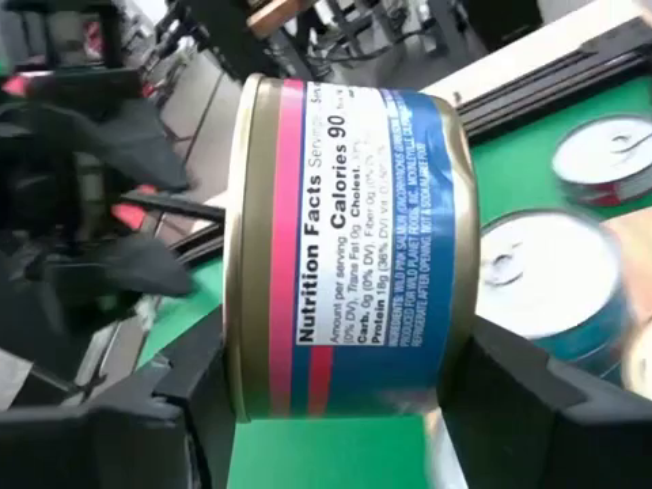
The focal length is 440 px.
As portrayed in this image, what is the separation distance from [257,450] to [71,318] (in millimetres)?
296

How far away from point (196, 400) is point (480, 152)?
0.544 meters

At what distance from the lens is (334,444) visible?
410 mm

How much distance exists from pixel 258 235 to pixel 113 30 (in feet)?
0.632

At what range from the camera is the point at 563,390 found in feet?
0.211

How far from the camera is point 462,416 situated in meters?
0.087

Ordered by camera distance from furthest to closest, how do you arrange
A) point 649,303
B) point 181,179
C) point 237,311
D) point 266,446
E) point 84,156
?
point 266,446 → point 649,303 → point 84,156 → point 181,179 → point 237,311

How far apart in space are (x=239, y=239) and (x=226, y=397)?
0.094ft

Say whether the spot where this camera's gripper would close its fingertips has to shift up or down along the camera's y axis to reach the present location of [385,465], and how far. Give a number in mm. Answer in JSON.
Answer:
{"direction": "down", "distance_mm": 166}

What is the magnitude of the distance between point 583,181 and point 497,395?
393mm

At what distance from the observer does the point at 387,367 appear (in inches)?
3.28

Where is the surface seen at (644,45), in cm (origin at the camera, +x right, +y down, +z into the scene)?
(32.7, -20.5, 47.8)

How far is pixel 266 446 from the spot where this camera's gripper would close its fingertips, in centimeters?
39.7

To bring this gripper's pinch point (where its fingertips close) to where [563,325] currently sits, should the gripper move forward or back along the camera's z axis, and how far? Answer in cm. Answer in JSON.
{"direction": "forward", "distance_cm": 11.0}

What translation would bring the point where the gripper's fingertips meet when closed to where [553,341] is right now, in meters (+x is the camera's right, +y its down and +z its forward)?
(0.107, 0.029, 0.113)

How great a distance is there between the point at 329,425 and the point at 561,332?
271 mm

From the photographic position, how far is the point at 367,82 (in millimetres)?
2184

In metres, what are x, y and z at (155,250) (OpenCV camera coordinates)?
(-0.095, 0.003, 0.240)

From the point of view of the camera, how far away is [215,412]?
0.071 metres

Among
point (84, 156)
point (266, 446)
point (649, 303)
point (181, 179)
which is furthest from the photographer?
point (266, 446)

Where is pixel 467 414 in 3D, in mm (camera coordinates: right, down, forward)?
(26, 32, 85)

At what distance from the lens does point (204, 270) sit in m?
0.735

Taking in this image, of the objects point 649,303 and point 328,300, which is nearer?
point 328,300

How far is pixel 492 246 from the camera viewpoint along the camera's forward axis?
269 mm

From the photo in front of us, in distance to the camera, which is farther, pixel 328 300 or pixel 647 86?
pixel 647 86

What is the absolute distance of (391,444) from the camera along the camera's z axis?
0.381 metres

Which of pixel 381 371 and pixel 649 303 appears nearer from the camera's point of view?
pixel 381 371
